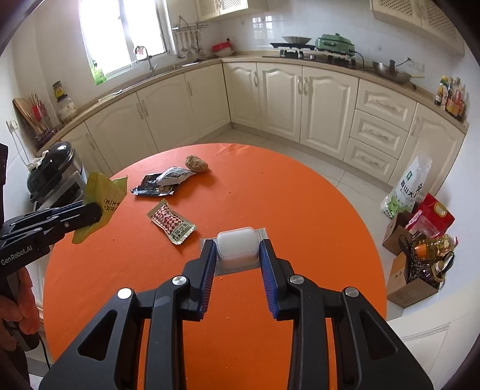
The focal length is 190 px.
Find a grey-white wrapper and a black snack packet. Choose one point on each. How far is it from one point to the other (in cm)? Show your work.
Grey-white wrapper: pixel (174, 176), depth ≈ 31.1 cm
Black snack packet: pixel (153, 187), depth ≈ 31.6 cm
Gap in the image plane ≈ 4.8 cm
Depth gap = 31.6 - 31.1 = 0.5 cm
Distance = √(gap in the image plane² + depth gap²) = √(4.8² + 0.5²) = 4.8 cm
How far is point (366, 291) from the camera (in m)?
0.15
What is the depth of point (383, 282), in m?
0.15
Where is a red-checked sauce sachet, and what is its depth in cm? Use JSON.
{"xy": [172, 222], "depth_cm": 25.8}
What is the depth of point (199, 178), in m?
0.33
